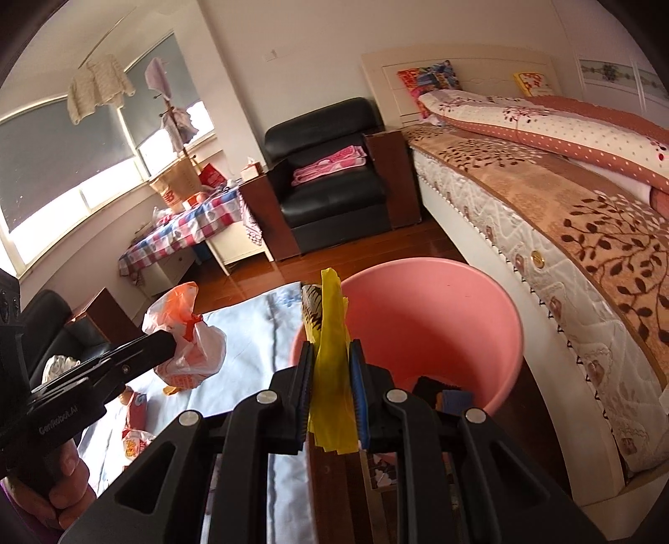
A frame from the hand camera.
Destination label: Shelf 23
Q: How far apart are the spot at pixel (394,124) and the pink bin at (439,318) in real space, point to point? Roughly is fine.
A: Approx. 1.7 metres.
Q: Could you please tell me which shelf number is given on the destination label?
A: The label gives shelf number 23.
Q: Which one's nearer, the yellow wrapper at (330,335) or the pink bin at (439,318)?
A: The yellow wrapper.
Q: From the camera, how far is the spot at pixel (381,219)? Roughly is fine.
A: Approx. 1.3 metres.
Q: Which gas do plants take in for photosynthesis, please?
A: Carbon dioxide.
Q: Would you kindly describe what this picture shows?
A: A gripper holds a yellow wrapper over a large pink tub in a bedroom with a bed, a black armchair, a cloth-covered table and windows with shades.
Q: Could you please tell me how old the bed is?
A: I can't tell its age from the photo.
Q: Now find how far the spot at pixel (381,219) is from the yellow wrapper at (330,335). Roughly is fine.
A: Approx. 1.3 metres.
